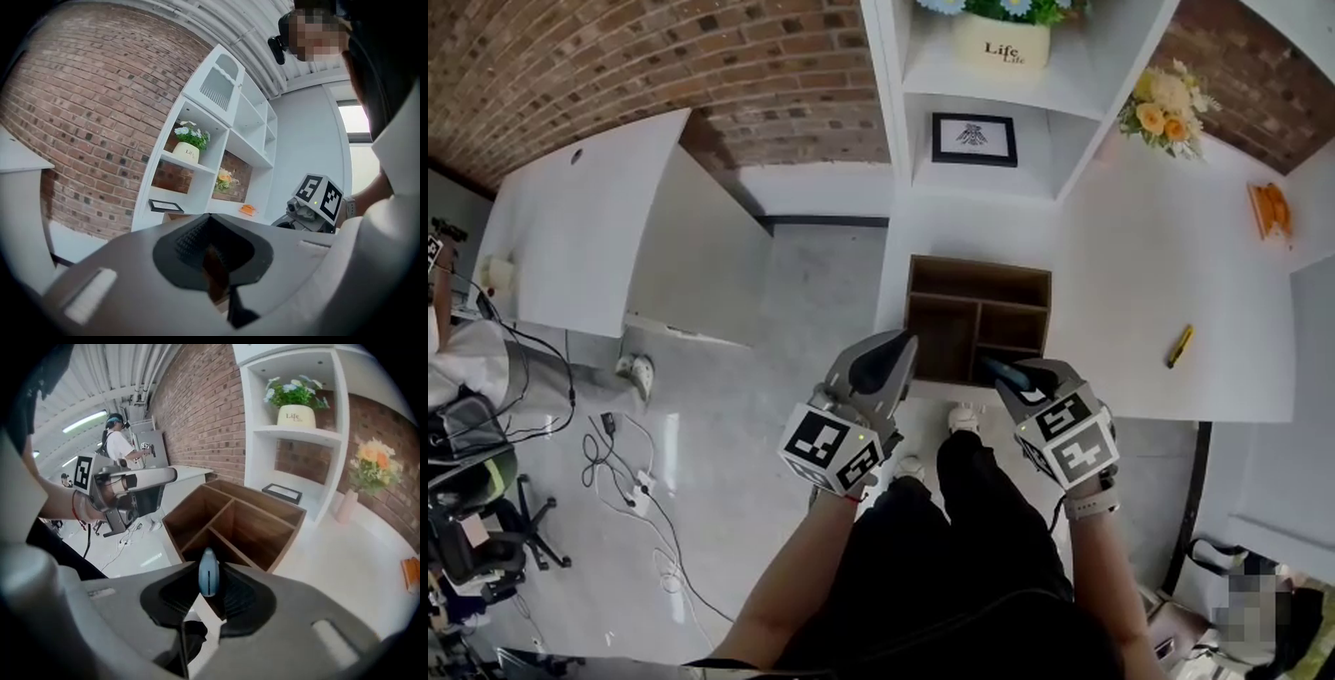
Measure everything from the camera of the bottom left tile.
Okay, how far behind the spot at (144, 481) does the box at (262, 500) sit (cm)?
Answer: 3.1cm.
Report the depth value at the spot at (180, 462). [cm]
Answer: 155.9cm.
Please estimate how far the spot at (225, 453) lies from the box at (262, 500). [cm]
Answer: 77.1cm.
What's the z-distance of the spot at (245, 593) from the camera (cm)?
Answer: 6.2cm.
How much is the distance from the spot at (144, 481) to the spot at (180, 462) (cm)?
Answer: 170.1cm.
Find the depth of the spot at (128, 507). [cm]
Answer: 16.3cm.
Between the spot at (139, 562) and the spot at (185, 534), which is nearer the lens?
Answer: The spot at (185, 534).
